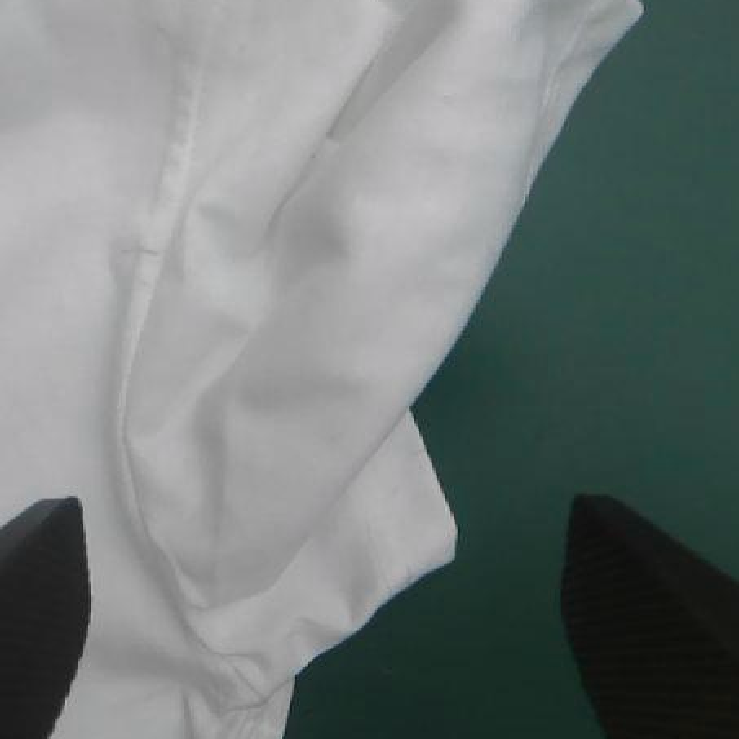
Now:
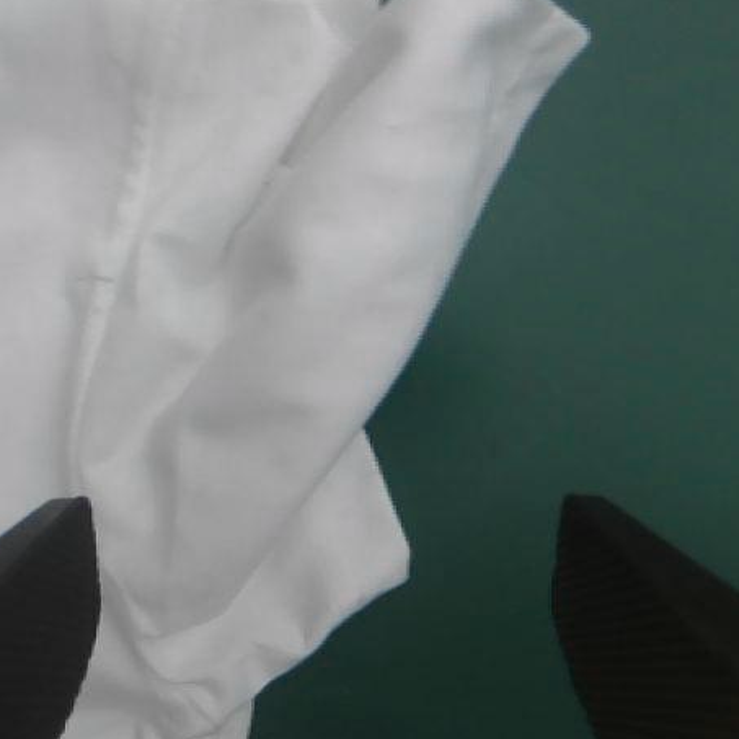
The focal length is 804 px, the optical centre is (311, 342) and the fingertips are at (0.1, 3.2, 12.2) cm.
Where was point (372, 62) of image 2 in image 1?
[424, 32]
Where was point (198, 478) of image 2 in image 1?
[246, 453]
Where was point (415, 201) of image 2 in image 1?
[469, 174]
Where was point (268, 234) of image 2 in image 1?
[316, 208]
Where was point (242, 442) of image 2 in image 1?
[291, 417]
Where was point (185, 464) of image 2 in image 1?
[233, 438]
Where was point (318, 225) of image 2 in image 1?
[371, 199]
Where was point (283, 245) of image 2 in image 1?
[333, 219]
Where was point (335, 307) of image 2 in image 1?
[387, 282]
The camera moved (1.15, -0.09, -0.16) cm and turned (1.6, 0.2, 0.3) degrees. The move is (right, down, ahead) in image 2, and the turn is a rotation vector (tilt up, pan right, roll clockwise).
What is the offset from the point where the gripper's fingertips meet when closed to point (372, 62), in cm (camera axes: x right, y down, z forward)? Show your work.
In image 1: (424, 32)
Lens distortion: small
With the camera's turn undone = (424, 32) rotated by (-1.6, -0.2, -0.3) degrees = (418, 57)
Disparity in x = 418 - 372 = 46 px
Pixels from centre = 418 - 311 = 107 px
Depth = (focal length * move right - pixels from centre * move ahead) / disparity = (804 * 1.15 - 107 * (-0.16)) / 46 = (924.6 - (-17.12)) / 46 = 941.72 / 46 = 20.5 cm
Right of the camera = (x - centre x) * depth / focal length = (372 - 311) * 20.5 / 804 = 1.6 cm
Down from the camera = (y - centre y) * depth / focal length = (62 - 342) * 20.5 / 804 = -7.1 cm
Offset = (right, down, depth) - fingertips = (1.6, -7.1, 20.5) - (0.1, 3.2, 12.2) = (1.5, -10.3, 8.3) cm
If I closed now, would that point be between the fingertips? no
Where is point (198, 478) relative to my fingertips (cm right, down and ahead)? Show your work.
In image 1: (246, 453)
Lens distortion: small
With the camera's turn undone = (246, 453) rotated by (-1.6, -0.2, -0.3) degrees = (244, 476)
Disparity in x = 244 - 198 = 46 px
Pixels from centre = 244 - 311 = -67 px
Depth = (focal length * move right - pixels from centre * move ahead) / disparity = (804 * 1.15 - (-67) * (-0.16)) / 46 = (924.6 - 10.72) / 46 = 913.88 / 46 = 19.9 cm
Right of the camera = (x - centre x) * depth / focal length = (198 - 311) * 19.9 / 804 = -2.8 cm
Down from the camera = (y - centre y) * depth / focal length = (478 - 342) * 19.9 / 804 = 3.4 cm
Offset = (right, down, depth) - fingertips = (-2.8, 3.4, 19.9) - (0.1, 3.2, 12.2) = (-2.9, 0.2, 7.7) cm
If I closed now, would that point be between the fingertips? no
